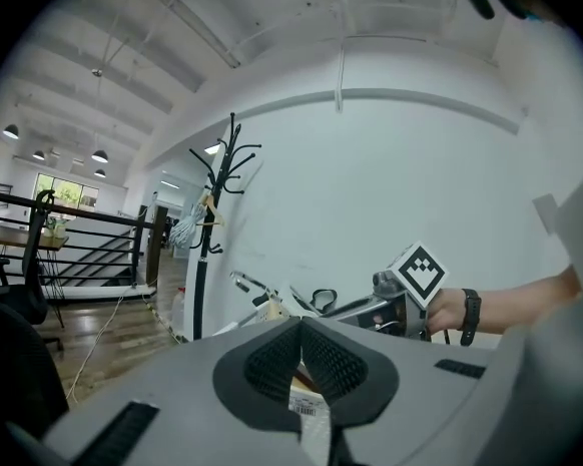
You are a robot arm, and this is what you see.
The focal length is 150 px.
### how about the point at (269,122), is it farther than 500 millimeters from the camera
yes

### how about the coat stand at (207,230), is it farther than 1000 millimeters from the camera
no

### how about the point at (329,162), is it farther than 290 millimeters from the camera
yes

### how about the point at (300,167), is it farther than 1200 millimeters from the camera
no

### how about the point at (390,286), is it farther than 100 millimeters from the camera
yes

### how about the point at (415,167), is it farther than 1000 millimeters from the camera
no

